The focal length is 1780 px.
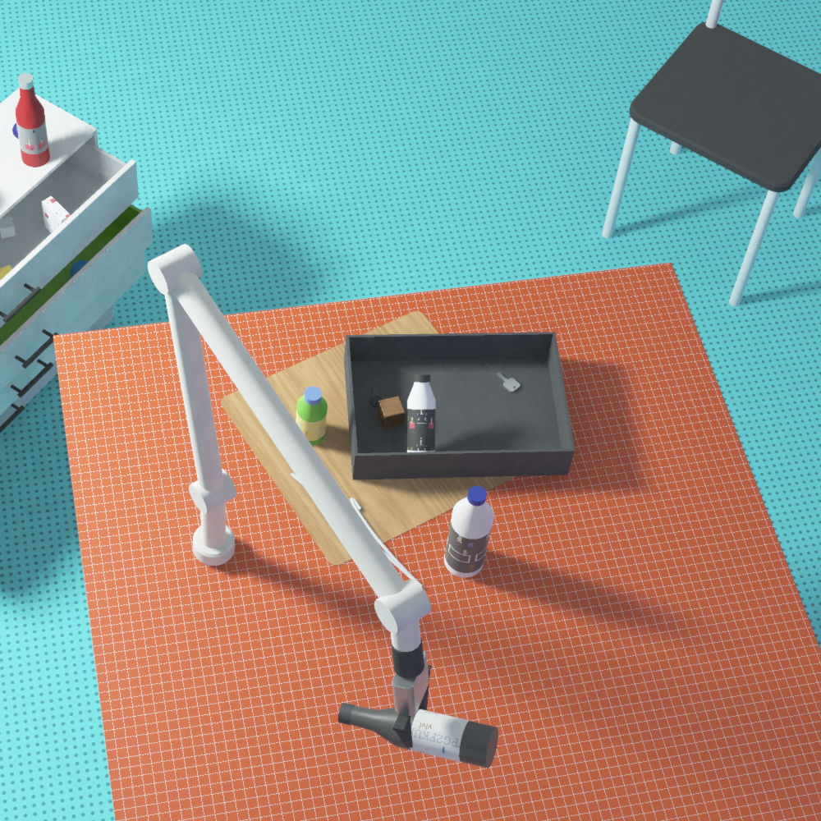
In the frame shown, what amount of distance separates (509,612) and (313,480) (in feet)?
2.17

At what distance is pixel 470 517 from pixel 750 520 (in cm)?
55.3

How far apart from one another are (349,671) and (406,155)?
2.22m

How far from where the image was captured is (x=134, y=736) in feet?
9.11

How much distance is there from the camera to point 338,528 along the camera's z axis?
94.78 inches

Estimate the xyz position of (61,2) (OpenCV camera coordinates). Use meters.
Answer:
(-0.989, -1.156, 5.031)

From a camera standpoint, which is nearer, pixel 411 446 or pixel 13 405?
pixel 411 446

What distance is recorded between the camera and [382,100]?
4905 millimetres

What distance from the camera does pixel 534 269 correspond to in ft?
15.07

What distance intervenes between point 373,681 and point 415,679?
406 mm

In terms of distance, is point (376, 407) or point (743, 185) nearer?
point (376, 407)

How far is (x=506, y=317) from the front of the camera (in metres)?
3.32

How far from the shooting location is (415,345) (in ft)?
10.52

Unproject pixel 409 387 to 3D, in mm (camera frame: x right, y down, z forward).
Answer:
(-2, -42, 3206)

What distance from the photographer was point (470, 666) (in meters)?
2.89

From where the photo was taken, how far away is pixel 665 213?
15.568 ft

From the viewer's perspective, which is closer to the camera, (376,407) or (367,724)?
(367,724)
